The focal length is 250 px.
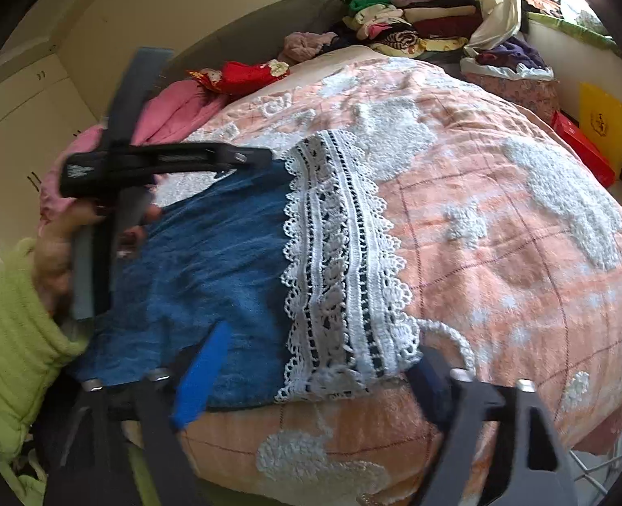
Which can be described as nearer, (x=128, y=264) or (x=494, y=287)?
(x=494, y=287)

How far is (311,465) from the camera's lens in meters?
0.096

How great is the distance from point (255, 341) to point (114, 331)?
195 mm

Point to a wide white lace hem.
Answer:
(341, 268)

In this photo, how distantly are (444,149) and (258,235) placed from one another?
17.2cm

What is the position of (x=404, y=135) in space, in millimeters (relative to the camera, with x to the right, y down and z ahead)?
(92, -116, 215)

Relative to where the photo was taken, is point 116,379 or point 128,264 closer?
point 116,379

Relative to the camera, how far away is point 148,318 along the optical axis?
0.595ft

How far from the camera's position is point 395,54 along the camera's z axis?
3.477ft

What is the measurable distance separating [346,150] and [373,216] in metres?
0.074

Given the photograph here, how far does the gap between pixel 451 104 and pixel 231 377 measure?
335 mm

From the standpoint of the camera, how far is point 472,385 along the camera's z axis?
0.061 metres

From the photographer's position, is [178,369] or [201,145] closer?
[178,369]

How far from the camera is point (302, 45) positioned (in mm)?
1217

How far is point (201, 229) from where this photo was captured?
22.6cm

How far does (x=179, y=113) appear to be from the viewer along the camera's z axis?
0.868 metres

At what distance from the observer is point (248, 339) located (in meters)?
0.137

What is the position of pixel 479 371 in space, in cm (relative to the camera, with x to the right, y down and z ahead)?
(7.7, 5.3, 8.5)
